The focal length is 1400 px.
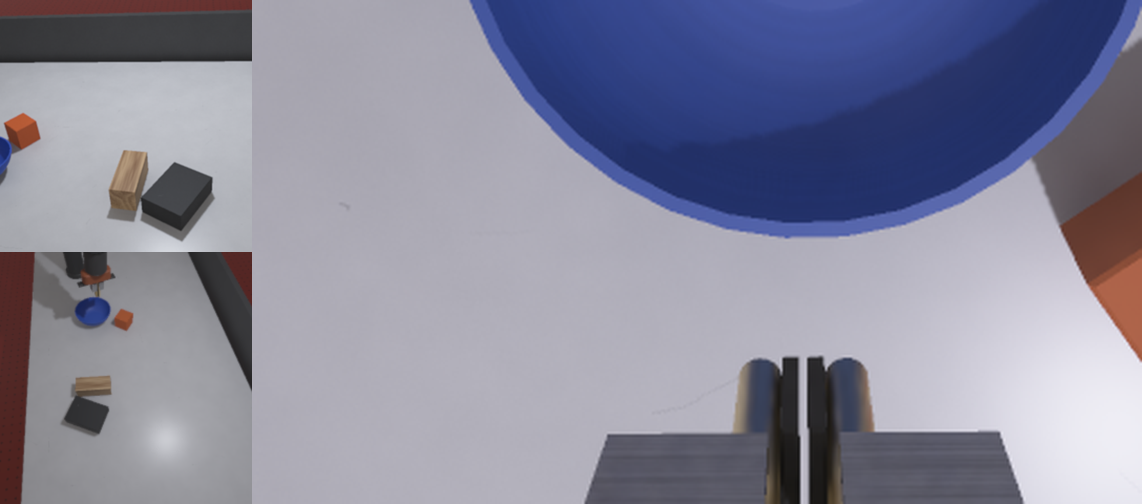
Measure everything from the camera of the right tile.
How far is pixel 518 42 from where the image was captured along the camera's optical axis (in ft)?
0.888

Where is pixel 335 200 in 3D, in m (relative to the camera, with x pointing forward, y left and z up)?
(0.327, 0.082, 0.012)

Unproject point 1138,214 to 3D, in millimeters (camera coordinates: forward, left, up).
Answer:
(273, -88, 7)

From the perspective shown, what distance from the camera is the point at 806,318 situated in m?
0.318

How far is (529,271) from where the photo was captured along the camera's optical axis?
0.325 m

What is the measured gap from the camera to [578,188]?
31.8cm

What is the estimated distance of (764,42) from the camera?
0.982 ft

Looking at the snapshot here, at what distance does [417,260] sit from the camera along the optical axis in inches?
12.92

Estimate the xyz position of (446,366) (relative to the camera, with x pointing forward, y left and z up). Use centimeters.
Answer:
(33.4, 5.8, -2.6)

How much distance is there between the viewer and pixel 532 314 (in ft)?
1.074

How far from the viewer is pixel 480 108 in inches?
12.48

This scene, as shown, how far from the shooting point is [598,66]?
0.936 ft
